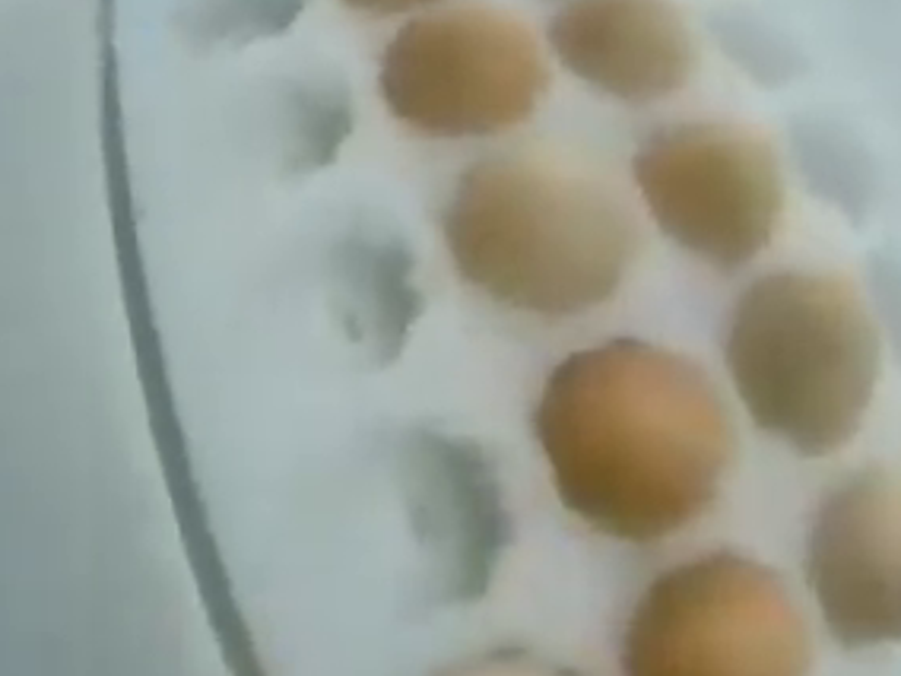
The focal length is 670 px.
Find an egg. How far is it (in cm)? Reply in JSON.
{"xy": [629, 420], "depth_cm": 13.1}
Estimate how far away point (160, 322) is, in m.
0.14
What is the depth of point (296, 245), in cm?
14.3
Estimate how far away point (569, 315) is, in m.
0.15
